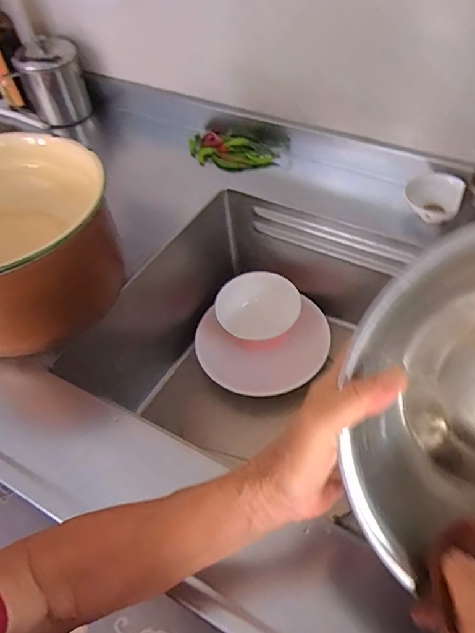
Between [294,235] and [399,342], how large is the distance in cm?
40.5

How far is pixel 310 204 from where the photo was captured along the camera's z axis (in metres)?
0.751

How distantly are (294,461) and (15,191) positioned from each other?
0.484 metres

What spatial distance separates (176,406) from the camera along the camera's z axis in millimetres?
754

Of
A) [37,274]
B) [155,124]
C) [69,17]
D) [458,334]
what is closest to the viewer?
[458,334]

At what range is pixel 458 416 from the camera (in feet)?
1.138

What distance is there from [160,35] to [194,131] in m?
0.642

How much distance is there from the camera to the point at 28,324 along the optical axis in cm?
50.2

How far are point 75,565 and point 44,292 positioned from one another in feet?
0.866

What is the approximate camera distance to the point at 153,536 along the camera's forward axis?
0.307 m

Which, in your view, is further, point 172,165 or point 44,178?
point 172,165

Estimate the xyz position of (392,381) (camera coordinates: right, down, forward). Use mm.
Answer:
(83, 34, 247)

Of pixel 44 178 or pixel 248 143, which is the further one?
pixel 248 143

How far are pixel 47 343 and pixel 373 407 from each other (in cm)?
39.0

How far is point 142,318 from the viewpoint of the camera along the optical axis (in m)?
0.719

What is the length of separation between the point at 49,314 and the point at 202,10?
109.4 cm

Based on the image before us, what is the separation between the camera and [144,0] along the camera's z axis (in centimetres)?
118.7

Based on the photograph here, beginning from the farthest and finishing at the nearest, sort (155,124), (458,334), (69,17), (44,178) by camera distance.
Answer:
(69,17)
(155,124)
(44,178)
(458,334)

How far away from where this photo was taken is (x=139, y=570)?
307mm

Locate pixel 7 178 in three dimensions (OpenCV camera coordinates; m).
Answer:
(-0.265, -0.161, 0.576)

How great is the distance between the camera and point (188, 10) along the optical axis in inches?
48.85

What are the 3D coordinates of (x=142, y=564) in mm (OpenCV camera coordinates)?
(-59, 156, 307)

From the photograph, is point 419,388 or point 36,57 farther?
point 36,57
